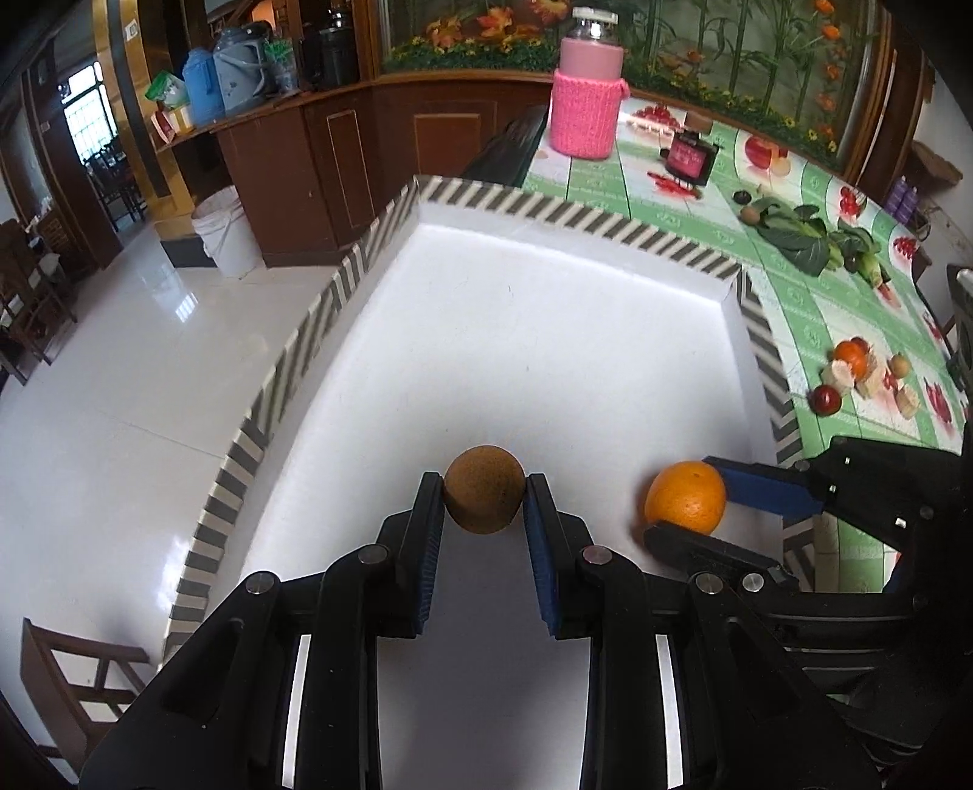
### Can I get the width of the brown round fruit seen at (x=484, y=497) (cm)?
2.5 cm

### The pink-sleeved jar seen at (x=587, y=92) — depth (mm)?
282 mm

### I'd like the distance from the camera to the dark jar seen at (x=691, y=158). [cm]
32.1 cm

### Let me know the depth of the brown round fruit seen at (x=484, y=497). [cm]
10.7 cm

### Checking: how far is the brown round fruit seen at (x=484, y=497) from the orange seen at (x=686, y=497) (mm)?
75 mm

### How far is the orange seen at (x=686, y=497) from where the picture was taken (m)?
0.119 m

